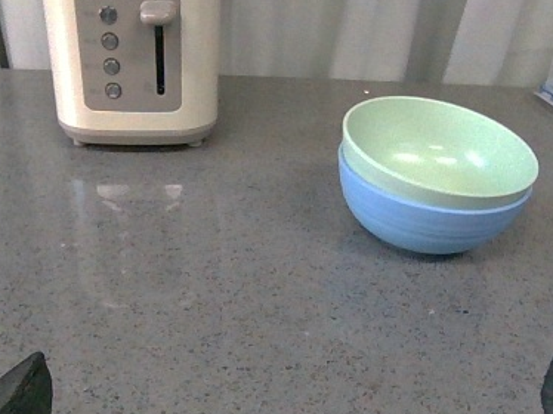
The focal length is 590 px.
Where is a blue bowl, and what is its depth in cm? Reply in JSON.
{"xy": [411, 226], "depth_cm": 38.7}
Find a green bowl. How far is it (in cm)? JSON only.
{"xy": [432, 153], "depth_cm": 47.9}
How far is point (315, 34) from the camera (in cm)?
76.1
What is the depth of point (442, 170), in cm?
47.6
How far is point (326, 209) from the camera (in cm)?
47.4
